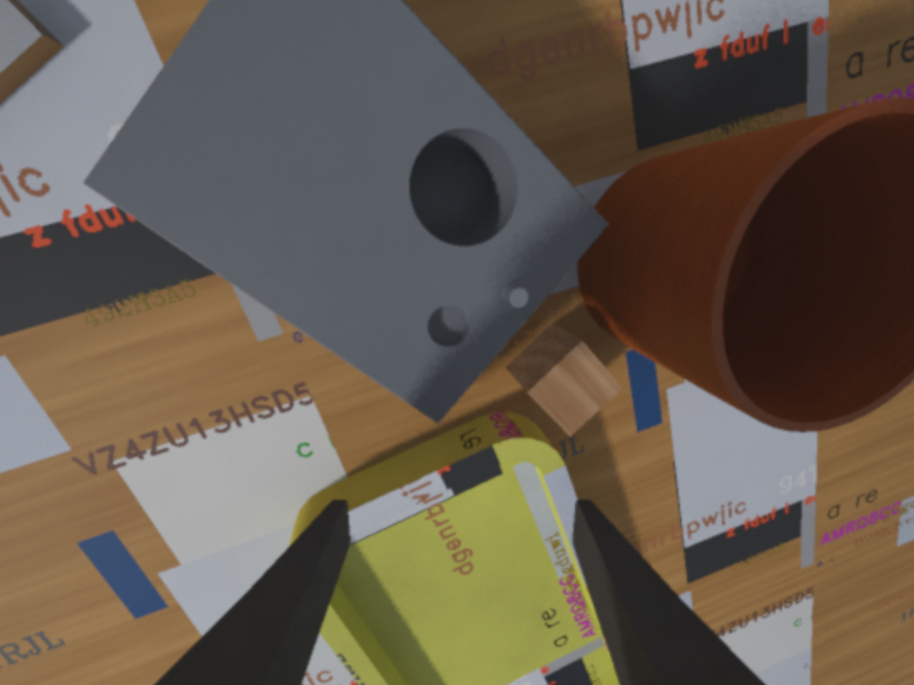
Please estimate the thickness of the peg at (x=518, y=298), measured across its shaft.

0.4 centimeters.

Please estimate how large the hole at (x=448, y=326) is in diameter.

1.0 centimeters.

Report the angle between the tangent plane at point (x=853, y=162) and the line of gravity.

2 degrees.

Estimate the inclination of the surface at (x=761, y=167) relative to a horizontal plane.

90 degrees.

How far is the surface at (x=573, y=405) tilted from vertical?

90 degrees.

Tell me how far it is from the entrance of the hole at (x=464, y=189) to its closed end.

2.5 centimeters.

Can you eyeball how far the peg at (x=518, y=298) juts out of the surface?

0.7 centimeters.

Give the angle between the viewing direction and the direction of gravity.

20 degrees.

